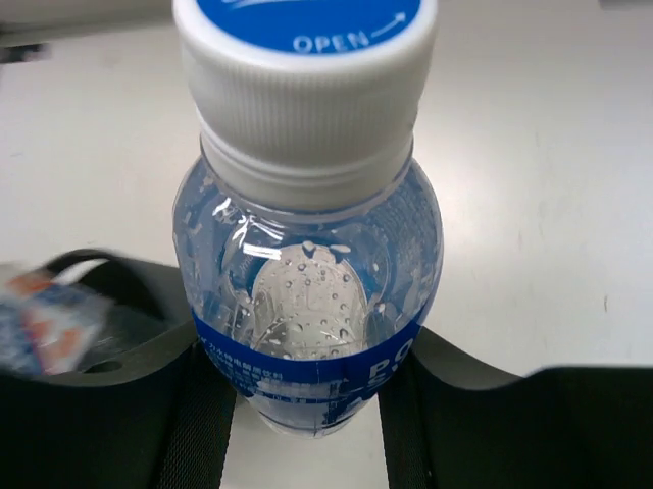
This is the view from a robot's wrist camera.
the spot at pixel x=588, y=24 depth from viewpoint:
46.3cm
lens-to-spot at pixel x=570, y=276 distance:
43.9cm
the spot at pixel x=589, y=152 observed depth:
44.8cm
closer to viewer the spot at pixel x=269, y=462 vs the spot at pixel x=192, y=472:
the spot at pixel x=192, y=472
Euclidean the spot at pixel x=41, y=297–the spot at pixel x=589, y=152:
55.6cm
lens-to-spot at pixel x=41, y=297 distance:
30.1cm
